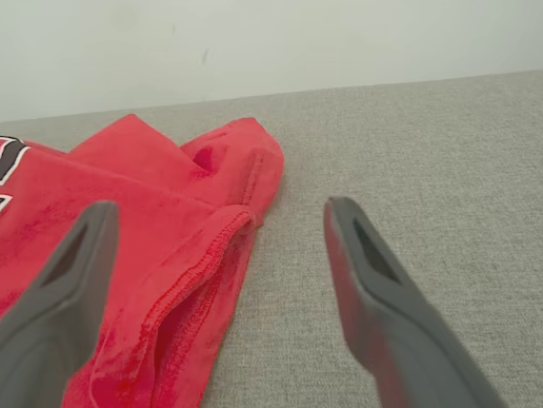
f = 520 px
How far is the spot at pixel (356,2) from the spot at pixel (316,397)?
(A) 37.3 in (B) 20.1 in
B
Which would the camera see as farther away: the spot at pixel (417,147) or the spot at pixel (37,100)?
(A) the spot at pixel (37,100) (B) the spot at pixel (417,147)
A
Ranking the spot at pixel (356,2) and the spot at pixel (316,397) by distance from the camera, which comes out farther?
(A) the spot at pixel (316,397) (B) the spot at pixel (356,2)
B
